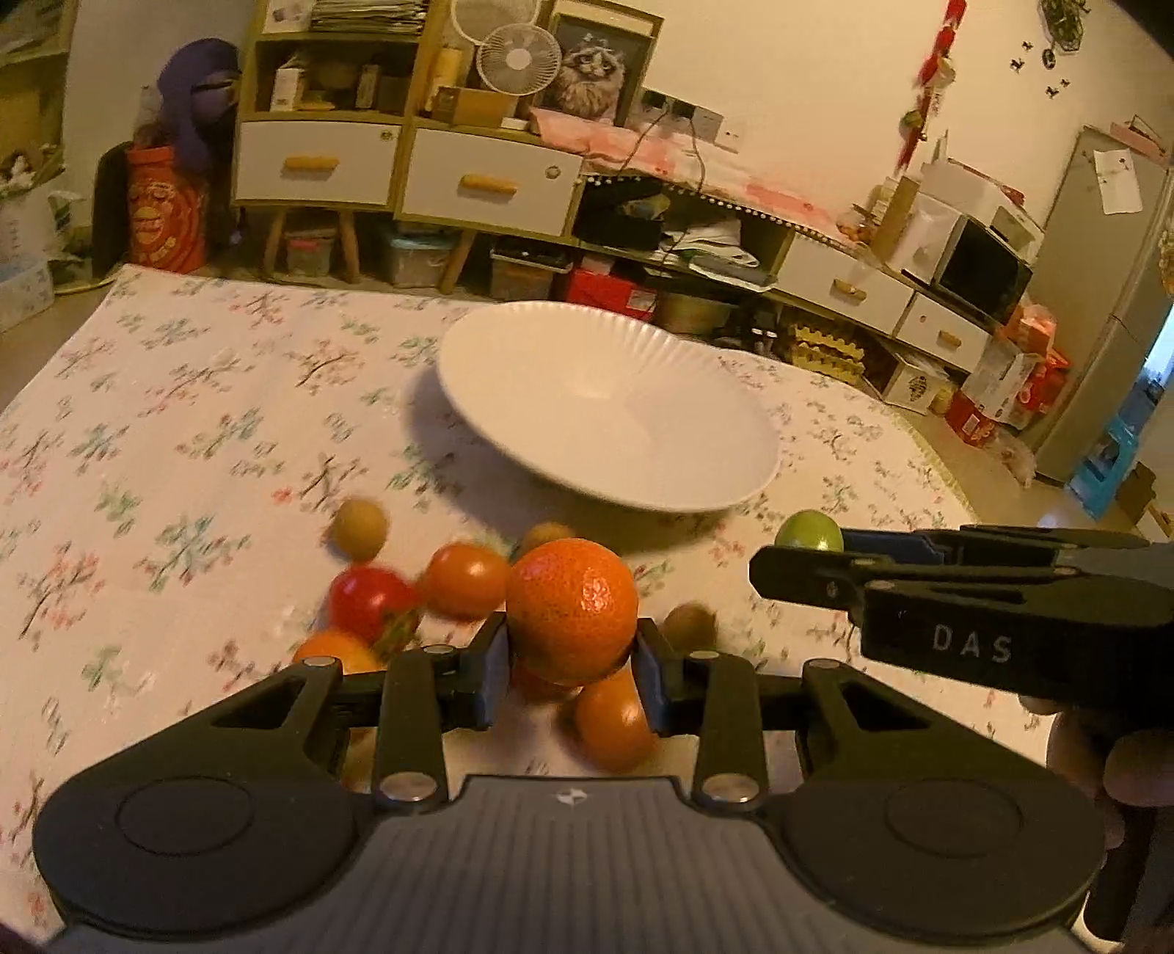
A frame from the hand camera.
Query: In image terms, which way, left or right, should the gripper shift to go from the green tomato at (808, 528) over to the orange at (572, 597)?
Result: left
Query: If a spotlight crossed the photo starting at the right edge, would it light the green tomato at (808, 528) before or after lighting the centre?
Result: before
